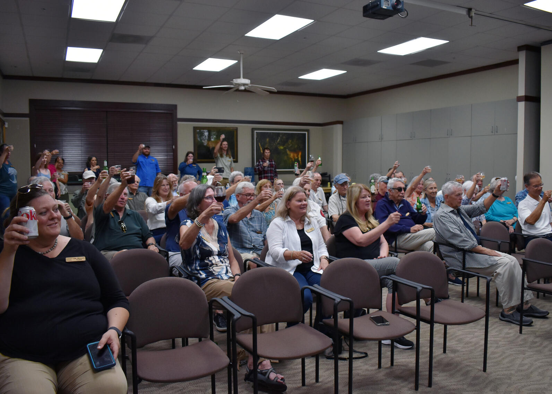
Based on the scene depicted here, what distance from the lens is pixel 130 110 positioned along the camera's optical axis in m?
10.6

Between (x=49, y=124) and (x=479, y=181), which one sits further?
(x=49, y=124)

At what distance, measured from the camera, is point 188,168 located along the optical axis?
410 inches

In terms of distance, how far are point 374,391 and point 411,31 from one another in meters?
5.77

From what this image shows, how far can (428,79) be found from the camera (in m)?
10.3

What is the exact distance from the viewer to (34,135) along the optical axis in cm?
977

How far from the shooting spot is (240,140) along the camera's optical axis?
1192cm

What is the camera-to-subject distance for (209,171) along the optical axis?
37.5 feet

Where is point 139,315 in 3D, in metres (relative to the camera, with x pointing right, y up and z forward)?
(-0.76, -0.66, 2.32)

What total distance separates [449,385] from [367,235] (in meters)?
1.25

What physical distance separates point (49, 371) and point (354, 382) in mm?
1853

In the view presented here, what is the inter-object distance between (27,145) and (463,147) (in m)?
9.94

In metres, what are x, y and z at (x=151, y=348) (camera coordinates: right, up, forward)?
(-0.98, -1.19, 3.29)

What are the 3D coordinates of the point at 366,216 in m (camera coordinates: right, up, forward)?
(0.83, -0.18, 3.85)

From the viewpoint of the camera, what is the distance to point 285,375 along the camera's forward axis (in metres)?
2.88

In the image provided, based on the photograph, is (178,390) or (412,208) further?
(412,208)

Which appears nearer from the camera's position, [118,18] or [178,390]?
[178,390]

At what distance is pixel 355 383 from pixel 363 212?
150 centimetres

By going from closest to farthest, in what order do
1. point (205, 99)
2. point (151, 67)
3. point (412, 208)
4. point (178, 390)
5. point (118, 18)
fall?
1. point (178, 390)
2. point (412, 208)
3. point (118, 18)
4. point (151, 67)
5. point (205, 99)

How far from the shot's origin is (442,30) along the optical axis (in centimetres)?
662

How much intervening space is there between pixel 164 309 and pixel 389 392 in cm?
152

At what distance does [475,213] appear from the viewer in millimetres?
4328

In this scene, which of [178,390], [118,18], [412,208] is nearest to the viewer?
[178,390]
